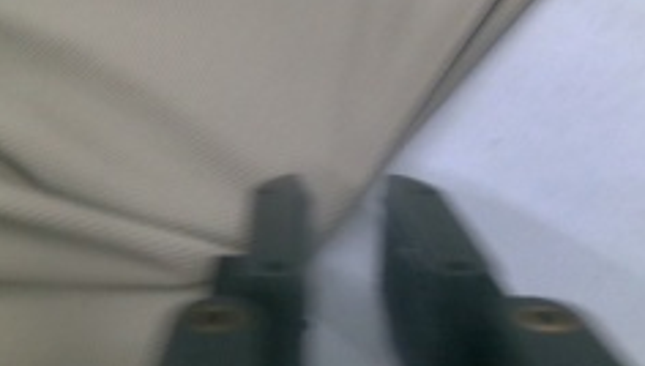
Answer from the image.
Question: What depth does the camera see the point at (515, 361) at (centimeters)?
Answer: 6.3

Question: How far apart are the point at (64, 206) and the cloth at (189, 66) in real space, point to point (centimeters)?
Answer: 3.7

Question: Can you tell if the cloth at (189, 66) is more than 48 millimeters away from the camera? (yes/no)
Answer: Yes

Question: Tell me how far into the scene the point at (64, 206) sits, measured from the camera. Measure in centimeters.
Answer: 10.5

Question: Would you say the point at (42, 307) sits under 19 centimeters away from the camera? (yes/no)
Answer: Yes

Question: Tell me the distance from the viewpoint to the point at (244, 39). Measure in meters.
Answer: 0.121

